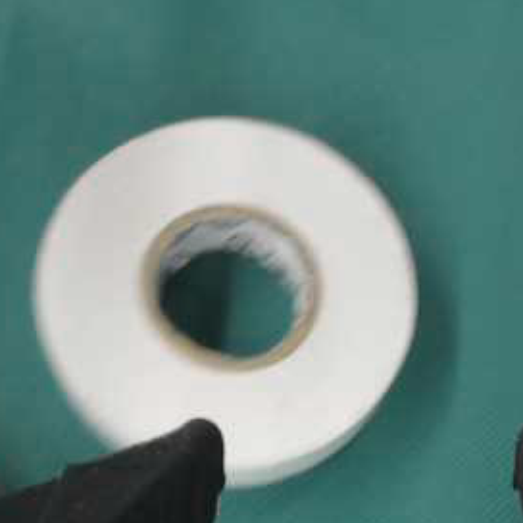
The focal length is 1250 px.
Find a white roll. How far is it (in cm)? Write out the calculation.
Position in the image: (254, 189)
Opposite edges: (44, 233), (405, 355)
Size in the image = √((405 − 44)² + (355 − 233)²) = 381 px
True size ≈ 7.6 cm
Distance = focal length × true size ÷ size in the image = 1250 × 7.6 ÷ 381 = 24.9 cm
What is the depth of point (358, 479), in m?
0.266
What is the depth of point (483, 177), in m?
0.290
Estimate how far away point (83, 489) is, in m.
0.119
